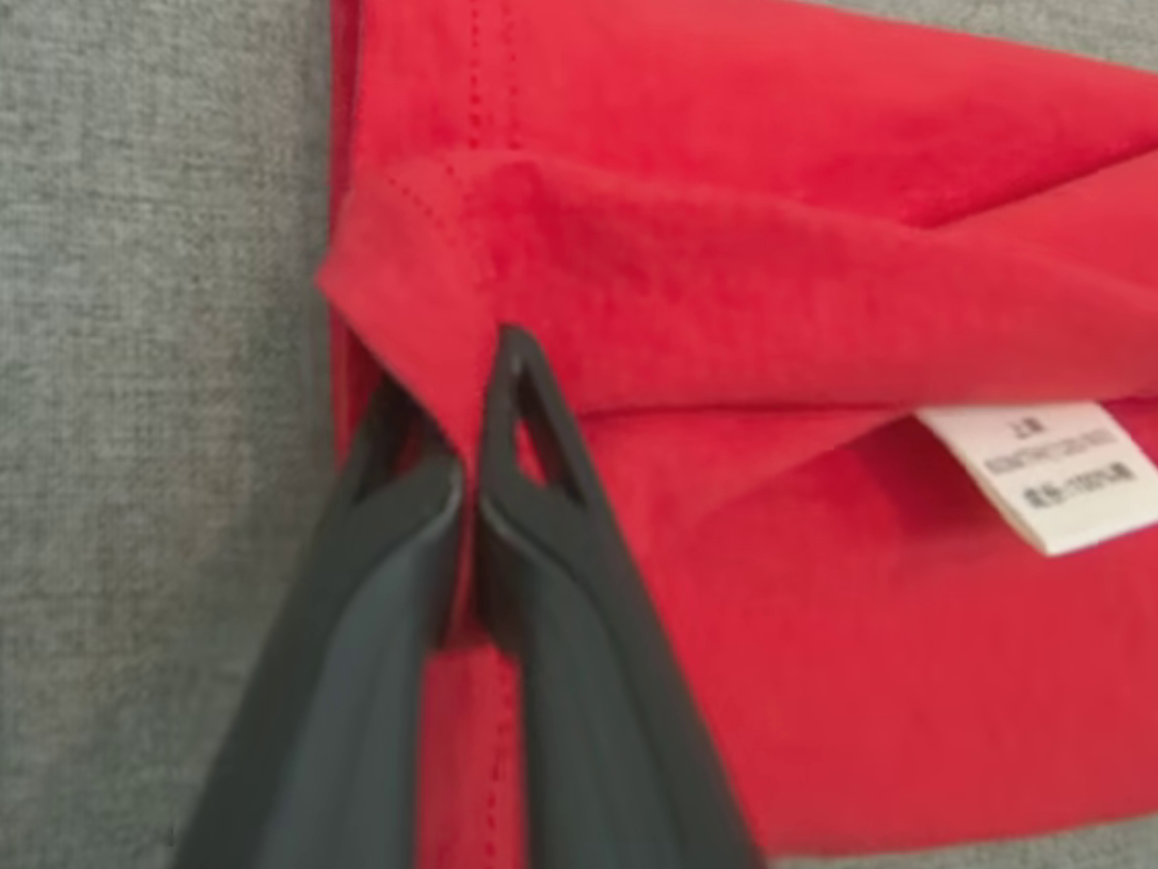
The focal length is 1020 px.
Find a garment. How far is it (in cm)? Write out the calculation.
Pixel: (1103, 197)
Edges: (987, 837), (1071, 59)
Size in the image = sqrt((1071 - 987)^2 + (837 - 59)^2) = 783 px
Real size ≈ 12.3 cm
Distance = focal length * real size / size in the image = 1020 * 12.3 / 783 = 16.0 cm
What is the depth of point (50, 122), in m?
0.109
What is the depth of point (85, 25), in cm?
11.3
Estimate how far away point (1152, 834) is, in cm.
15.3
